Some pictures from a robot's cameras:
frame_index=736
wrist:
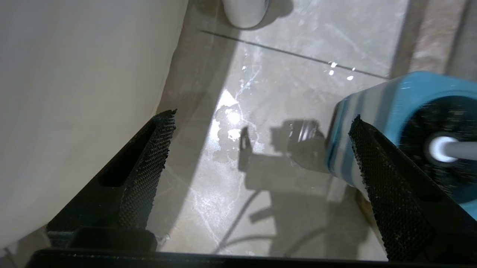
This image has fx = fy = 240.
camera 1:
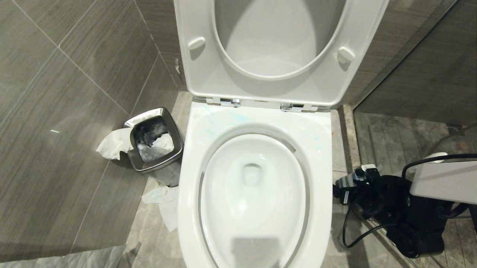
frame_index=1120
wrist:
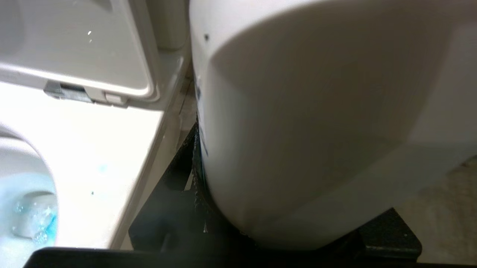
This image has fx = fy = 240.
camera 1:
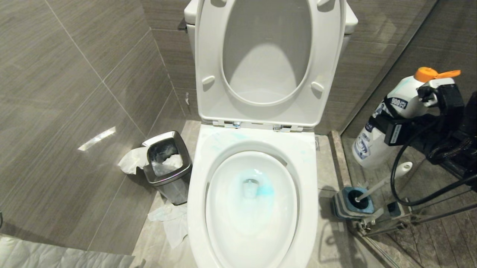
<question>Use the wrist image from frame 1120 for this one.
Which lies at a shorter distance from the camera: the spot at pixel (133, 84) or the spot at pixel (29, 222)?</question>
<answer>the spot at pixel (133, 84)</answer>
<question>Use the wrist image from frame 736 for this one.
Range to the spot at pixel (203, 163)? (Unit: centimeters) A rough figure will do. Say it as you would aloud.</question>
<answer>thirty-seven centimetres</answer>
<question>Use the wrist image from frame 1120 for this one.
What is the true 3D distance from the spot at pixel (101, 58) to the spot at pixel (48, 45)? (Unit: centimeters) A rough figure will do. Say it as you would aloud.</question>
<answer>five centimetres</answer>
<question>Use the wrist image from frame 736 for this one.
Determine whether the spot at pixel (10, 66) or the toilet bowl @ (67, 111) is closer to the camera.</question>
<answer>the spot at pixel (10, 66)</answer>
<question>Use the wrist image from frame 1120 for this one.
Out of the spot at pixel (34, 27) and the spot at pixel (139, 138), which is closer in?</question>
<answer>the spot at pixel (34, 27)</answer>
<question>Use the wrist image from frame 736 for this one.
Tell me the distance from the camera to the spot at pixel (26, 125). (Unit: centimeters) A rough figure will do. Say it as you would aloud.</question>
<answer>seventeen centimetres</answer>
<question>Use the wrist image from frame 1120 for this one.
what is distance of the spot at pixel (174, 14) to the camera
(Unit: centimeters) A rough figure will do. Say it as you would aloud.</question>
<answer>twenty-nine centimetres</answer>
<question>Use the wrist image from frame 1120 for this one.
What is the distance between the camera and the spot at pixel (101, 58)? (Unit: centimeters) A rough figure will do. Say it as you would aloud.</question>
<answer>twenty-five centimetres</answer>
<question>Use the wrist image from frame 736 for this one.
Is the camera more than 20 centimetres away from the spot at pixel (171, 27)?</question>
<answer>yes</answer>
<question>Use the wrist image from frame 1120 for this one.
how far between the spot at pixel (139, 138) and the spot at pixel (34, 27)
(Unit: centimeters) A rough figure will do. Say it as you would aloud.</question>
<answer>fifteen centimetres</answer>
